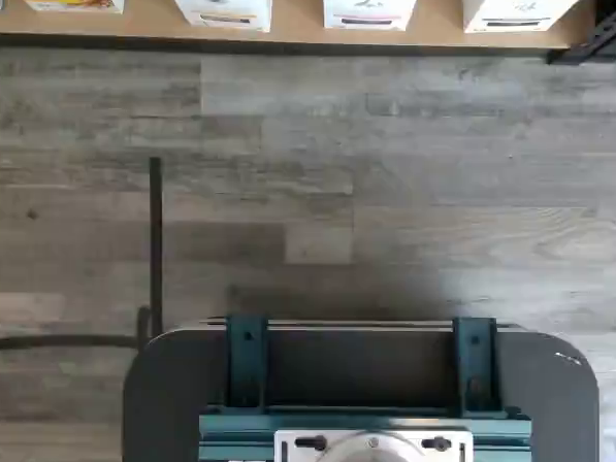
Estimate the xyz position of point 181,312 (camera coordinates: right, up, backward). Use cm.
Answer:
(-20.2, -13.1, -99.4)

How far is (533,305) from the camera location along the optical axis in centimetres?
97.4

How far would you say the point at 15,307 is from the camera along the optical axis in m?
1.007

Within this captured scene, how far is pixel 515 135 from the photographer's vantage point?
981 millimetres

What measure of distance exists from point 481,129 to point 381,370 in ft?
1.614

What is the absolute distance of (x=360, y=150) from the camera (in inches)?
38.93

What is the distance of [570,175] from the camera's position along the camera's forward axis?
977 millimetres

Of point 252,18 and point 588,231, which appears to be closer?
point 252,18

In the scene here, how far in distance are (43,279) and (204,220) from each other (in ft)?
0.900

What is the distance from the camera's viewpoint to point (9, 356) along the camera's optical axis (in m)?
1.006

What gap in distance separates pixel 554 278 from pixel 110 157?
2.388ft

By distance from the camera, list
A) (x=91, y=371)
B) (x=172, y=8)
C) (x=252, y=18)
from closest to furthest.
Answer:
1. (x=252, y=18)
2. (x=172, y=8)
3. (x=91, y=371)

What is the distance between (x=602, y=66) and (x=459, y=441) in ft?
2.246

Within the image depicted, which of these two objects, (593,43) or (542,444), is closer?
(542,444)

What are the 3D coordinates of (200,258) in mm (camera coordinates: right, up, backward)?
(-172, -44, -995)

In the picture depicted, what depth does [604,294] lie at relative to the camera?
38.21 inches

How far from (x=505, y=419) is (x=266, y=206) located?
524 millimetres

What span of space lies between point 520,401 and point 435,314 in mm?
331

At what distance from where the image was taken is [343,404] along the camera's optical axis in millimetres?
653

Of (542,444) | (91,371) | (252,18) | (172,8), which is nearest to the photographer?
(542,444)

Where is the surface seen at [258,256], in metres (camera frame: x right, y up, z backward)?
(-0.079, -0.040, -0.991)

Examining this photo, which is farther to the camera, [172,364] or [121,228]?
[121,228]

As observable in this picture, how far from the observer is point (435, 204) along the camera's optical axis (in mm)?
982
